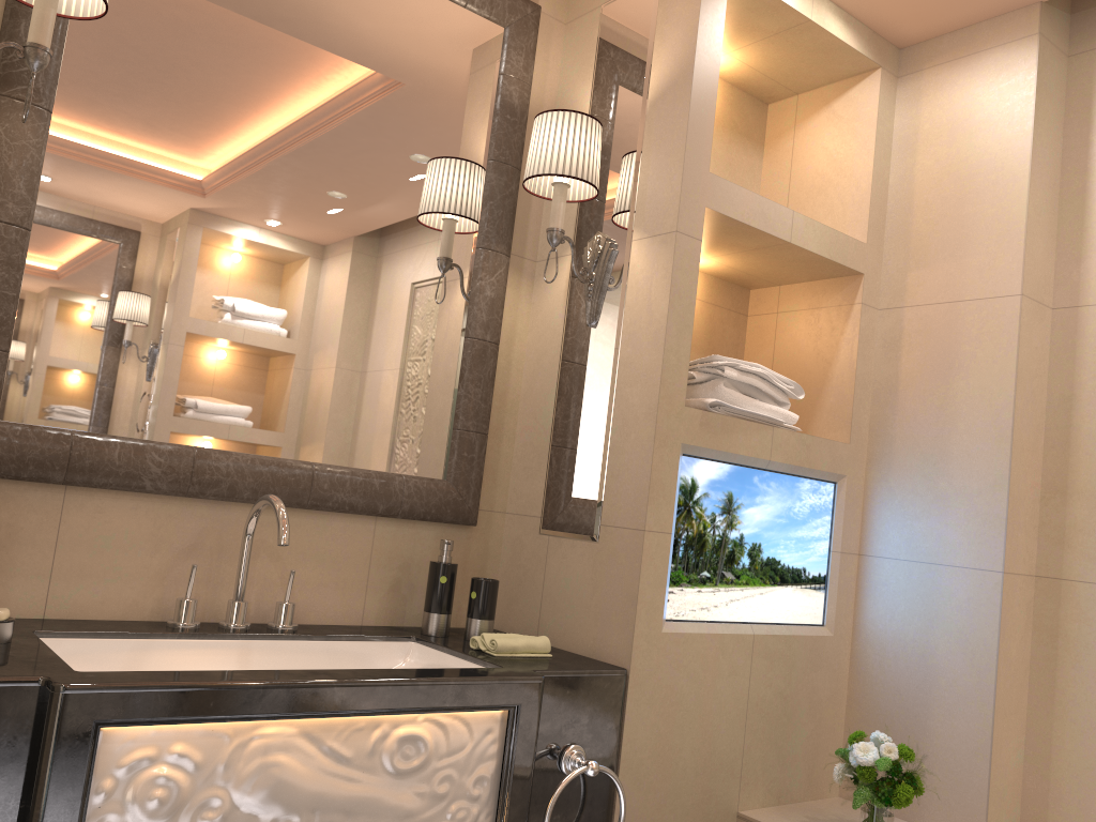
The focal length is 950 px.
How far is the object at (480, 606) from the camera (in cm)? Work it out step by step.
Opposite edges: (476, 577), (468, 643)
Actual span ~ 14.7 cm
Apparent span = sqrt((476 - 468)**2 + (643 - 577)**2) = 66 px
Distance = focal length * actual span / apparent span = 950 * 14.7 / 66 = 211.6 cm
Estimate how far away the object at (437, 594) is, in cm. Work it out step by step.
Opposite edges: (447, 539), (434, 637)
Actual span ~ 21.7 cm
Apparent span = sqrt((447 - 434)**2 + (637 - 539)**2) = 99 px
Distance = focal length * actual span / apparent span = 950 * 21.7 / 99 = 208.2 cm
